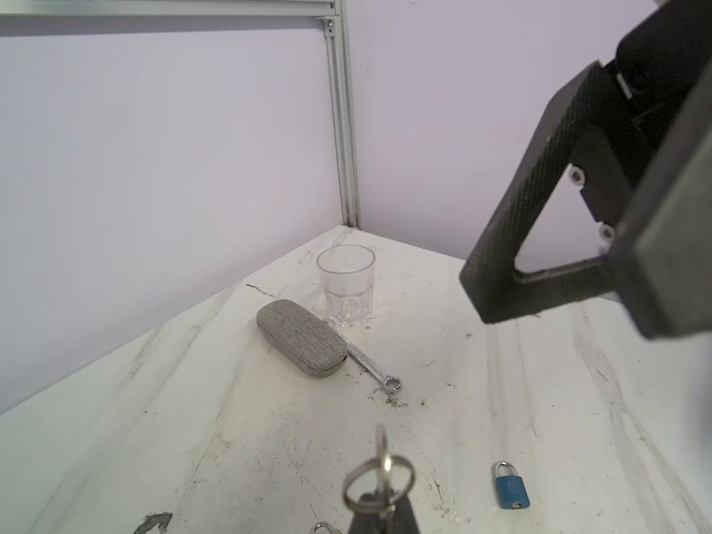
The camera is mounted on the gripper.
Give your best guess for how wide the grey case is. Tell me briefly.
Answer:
About 6 cm, judging by the image.
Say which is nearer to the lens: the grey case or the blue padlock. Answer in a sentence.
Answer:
I'd say the blue padlock.
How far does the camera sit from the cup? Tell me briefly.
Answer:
Around 56 cm.
